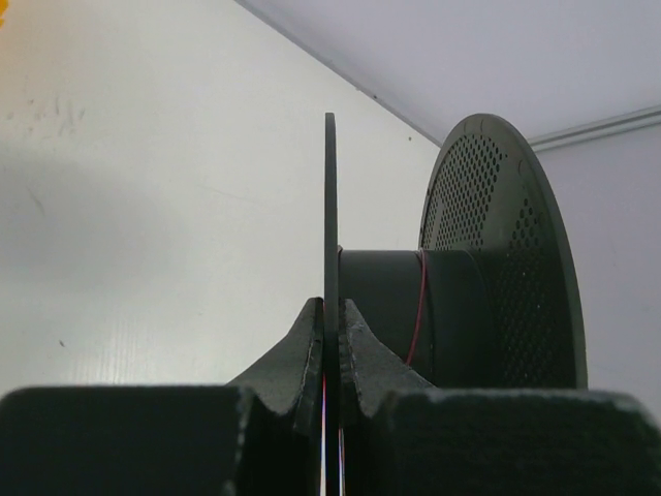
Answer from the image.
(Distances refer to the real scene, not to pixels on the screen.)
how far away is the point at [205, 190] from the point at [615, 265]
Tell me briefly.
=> Approximately 30.1 inches.
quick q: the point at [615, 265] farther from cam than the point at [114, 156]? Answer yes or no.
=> Yes
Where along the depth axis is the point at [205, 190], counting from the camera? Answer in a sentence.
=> It's 19.8 inches away.
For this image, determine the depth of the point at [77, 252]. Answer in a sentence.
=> I'd estimate 15.5 inches.
